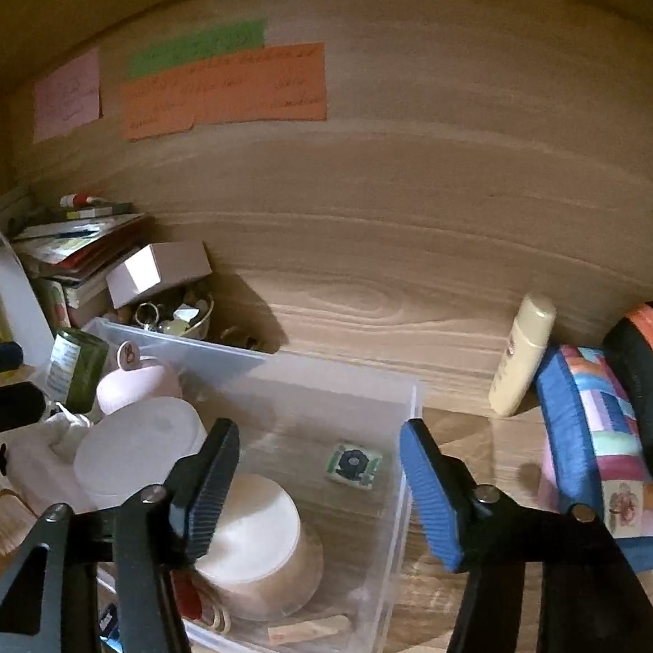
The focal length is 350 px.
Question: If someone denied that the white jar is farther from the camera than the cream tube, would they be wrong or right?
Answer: Right

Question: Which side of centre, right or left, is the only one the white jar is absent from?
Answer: Right

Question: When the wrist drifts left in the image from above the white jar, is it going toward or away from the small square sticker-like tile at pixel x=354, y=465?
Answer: Away from

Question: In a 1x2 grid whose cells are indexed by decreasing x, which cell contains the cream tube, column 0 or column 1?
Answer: Column 0

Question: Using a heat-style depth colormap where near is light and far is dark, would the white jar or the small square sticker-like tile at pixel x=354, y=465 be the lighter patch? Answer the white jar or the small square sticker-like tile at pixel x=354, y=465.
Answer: The white jar

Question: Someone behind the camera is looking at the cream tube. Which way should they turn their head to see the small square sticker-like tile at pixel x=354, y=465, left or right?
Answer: Left

